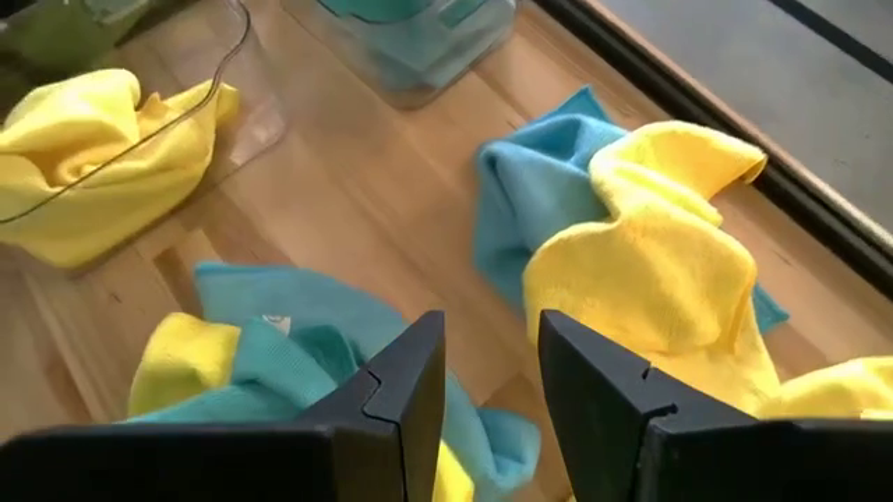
- the yellow towel at [76, 123] along-axis offset from the gripper tips: 215 millimeters
- shift to point the gripper at the yellow towel at [76, 123]: left: 266 millimeters, up: 30 millimeters
- depth of the teal microfiber towel at [537, 200]: 301 millimeters
- the teal microfiber towel at [537, 200] side-to-side offset relative to the gripper: right: 43 millimeters
